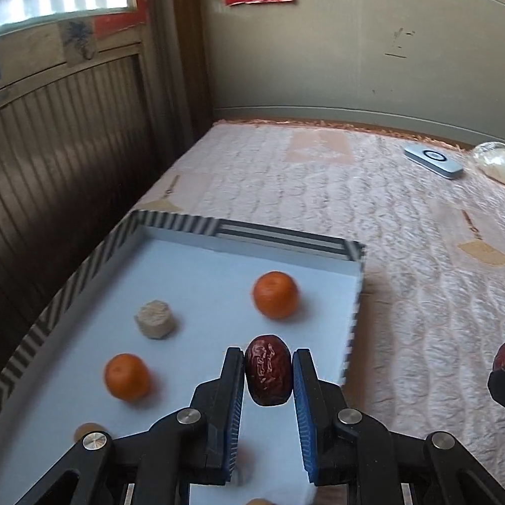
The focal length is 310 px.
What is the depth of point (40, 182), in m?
0.313
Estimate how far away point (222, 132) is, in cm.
53.1
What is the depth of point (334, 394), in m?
0.092
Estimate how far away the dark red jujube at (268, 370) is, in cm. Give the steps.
Physical size ≈ 2.8 cm
Edges: (265, 335), (272, 406)
Apparent size = sqrt((272 - 265)^2 + (406 - 335)^2) = 71 px
Distance = focal length * physical size / apparent size = 310 * 2.8 / 71 = 12.2 cm
